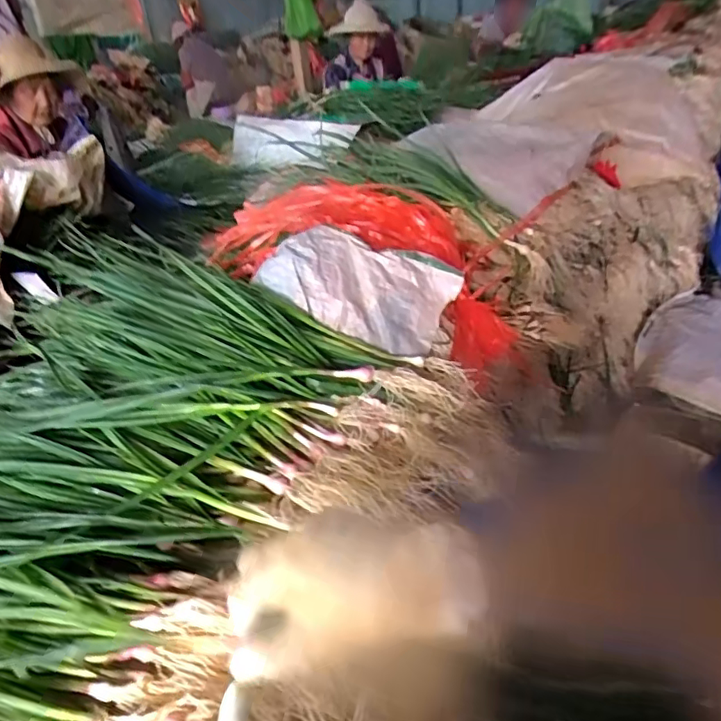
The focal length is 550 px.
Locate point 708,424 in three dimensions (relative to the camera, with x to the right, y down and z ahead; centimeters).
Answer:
(77.8, 14.2, 122.1)

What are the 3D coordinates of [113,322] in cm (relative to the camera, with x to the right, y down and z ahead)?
(-29.5, -4.5, 65.3)

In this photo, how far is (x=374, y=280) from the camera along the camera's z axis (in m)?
0.675

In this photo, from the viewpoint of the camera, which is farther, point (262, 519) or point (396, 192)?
point (396, 192)

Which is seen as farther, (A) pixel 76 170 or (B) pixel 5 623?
(A) pixel 76 170

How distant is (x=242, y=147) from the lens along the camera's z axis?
168.8cm

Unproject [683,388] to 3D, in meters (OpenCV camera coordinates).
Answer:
(0.792, 0.069, 1.336)

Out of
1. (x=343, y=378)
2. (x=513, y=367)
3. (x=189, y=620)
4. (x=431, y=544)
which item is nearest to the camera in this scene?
(x=431, y=544)

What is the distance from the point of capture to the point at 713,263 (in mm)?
1880

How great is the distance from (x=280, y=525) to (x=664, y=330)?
1.446 m

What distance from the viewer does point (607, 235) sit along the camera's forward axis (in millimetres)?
1108

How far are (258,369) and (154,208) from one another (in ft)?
2.727

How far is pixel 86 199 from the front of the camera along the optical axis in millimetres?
1111

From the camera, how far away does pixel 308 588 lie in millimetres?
330

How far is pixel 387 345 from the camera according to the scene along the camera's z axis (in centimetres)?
66.0

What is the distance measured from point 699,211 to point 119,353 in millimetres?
1721

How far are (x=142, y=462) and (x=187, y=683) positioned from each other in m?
0.206

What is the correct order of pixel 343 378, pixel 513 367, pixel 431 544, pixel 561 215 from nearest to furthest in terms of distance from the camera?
pixel 431 544
pixel 343 378
pixel 513 367
pixel 561 215

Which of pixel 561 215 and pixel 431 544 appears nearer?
pixel 431 544

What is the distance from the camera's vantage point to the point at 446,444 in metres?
0.592

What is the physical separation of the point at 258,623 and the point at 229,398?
0.916 ft

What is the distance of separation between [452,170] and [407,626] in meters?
0.825

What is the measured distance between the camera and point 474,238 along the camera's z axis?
871mm
